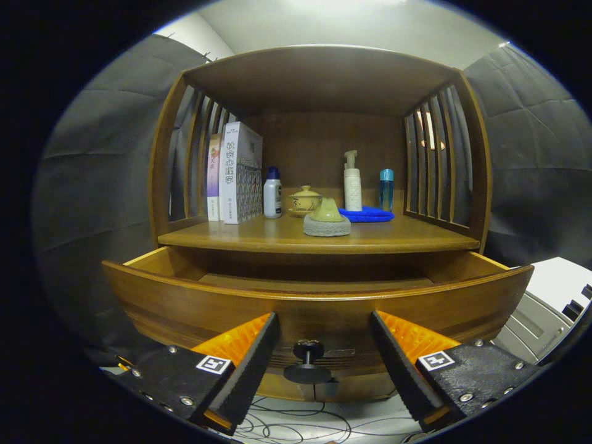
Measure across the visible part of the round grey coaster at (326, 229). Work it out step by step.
Actual span ≈ 7.3 cm
Opposite edges: (303, 224), (349, 227)
Span in pixels = √((349 - 303)² + (227 - 224)²) = 46 px
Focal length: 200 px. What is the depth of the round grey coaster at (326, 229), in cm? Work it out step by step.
Distance = focal length × actual span / span in pixels = 200 × 7.3 / 46 = 31.7 cm
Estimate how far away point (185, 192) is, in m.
0.344
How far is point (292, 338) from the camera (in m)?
0.148
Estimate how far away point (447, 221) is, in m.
0.364
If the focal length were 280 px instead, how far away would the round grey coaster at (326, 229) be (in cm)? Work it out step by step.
Distance = focal length × actual span / span in pixels = 280 × 7.3 / 46 = 44.4 cm
